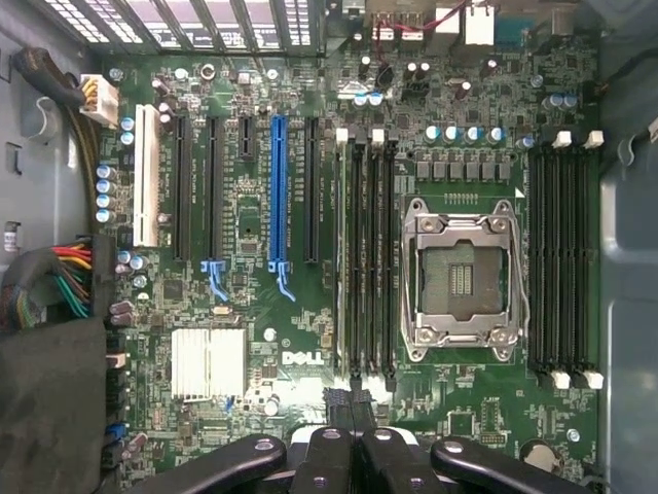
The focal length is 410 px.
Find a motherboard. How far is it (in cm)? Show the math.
Location: (351, 218)
Edges: (117, 262), (596, 257)
Size in the image = sqrt((596 - 117)**2 + (262 - 257)**2) = 479 px
Actual size ~ 30.4 cm
Depth = focal length * actual size / size in the image = 410 * 30.4 / 479 = 26.0 cm
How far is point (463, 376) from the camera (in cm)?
25.8
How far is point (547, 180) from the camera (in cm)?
25.7
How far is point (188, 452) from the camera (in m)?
0.255
